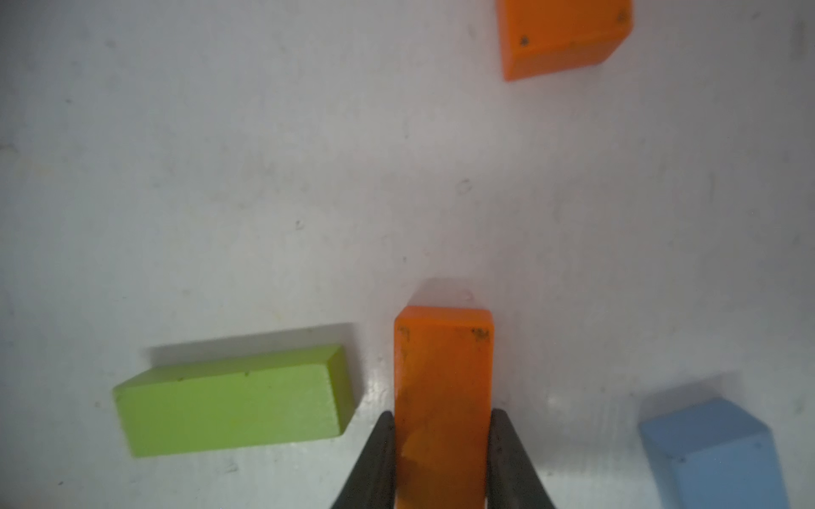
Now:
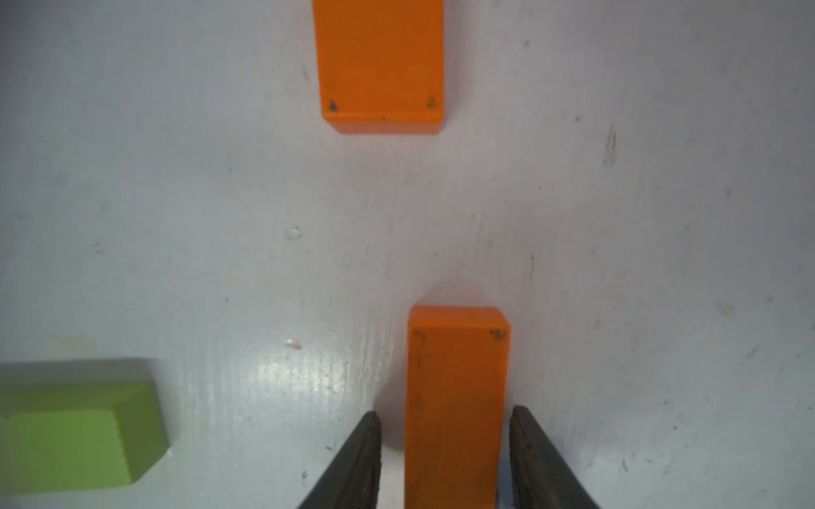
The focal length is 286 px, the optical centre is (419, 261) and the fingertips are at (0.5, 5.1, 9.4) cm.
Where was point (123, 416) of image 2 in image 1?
[332, 371]
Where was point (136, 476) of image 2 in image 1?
[343, 428]
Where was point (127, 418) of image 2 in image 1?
[333, 373]
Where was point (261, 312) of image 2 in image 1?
[435, 268]
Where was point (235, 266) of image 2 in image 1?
[410, 227]
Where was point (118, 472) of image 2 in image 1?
[331, 423]
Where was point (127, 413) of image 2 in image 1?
[333, 369]
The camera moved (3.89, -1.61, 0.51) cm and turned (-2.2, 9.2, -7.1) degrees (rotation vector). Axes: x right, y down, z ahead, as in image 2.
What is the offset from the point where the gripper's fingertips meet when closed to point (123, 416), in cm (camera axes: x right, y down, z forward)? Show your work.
Same point in image 1: (332, 371)
Lens distortion: small
With the camera's turn undone = (332, 371) rotated by (2.2, -9.2, 7.1) degrees = (267, 351)
Shift in x = 267 − 123 = 144 px
Pixels from centre = 267 − 419 = -152 px
Depth = (focal length × move right − pixels from centre × move ahead) ÷ shift = (286 × 3.89 − (-152) × 0.51) ÷ 144 = (1112.54 − (-77.52)) ÷ 144 = 1190.06 ÷ 144 = 8.3 cm
Right of the camera ≈ -8.6 cm
Down from the camera ≈ 4.2 cm
From the fingertips = (right, down, depth) − fingertips = (-8.6, 4.2, 8.3) − (0.5, 5.1, 9.4) = (-9.1, -0.9, -1.1) cm
Between the fingers? no
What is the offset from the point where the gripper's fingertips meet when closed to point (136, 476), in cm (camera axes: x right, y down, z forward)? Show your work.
Same point in image 1: (343, 428)
Lens distortion: small
With the camera's turn undone = (343, 428) rotated by (2.2, -9.2, 7.1) degrees = (273, 410)
Shift in x = 273 − 136 = 137 px
Pixels from centre = 273 − 419 = -146 px
Depth = (focal length × move right − pixels from centre × move ahead) ÷ shift = (286 × 3.89 − (-146) × 0.51) ÷ 137 = (1112.54 − (-74.46)) ÷ 137 = 1187 ÷ 137 = 8.7 cm
Right of the camera ≈ -8.7 cm
Down from the camera ≈ 6.2 cm
From the fingertips = (right, down, depth) − fingertips = (-8.7, 6.2, 8.7) − (0.5, 5.1, 9.4) = (-9.2, 1.1, -0.7) cm
Between the fingers? no
